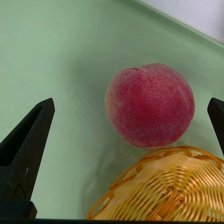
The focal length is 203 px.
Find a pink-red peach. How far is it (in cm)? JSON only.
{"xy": [150, 104], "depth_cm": 13.4}
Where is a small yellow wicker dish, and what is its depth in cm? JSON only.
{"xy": [176, 190], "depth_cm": 18.8}
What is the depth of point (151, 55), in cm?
20.1
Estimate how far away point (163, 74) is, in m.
0.140
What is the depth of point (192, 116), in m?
0.151
